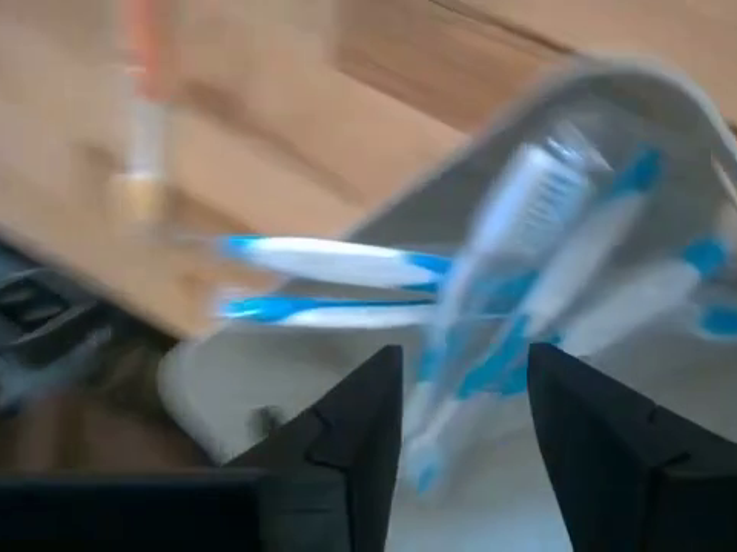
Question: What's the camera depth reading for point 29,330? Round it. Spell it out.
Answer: Twenty-nine centimetres

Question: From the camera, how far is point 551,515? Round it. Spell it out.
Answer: Nineteen centimetres

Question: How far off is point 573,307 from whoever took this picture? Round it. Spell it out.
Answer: Fifteen centimetres

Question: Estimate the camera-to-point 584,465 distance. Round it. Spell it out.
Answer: Seven centimetres

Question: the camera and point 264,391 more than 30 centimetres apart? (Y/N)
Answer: N

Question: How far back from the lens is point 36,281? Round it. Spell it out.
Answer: Thirty-one centimetres

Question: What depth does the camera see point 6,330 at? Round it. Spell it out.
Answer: Twenty-eight centimetres

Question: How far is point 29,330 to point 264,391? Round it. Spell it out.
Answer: Fifteen centimetres

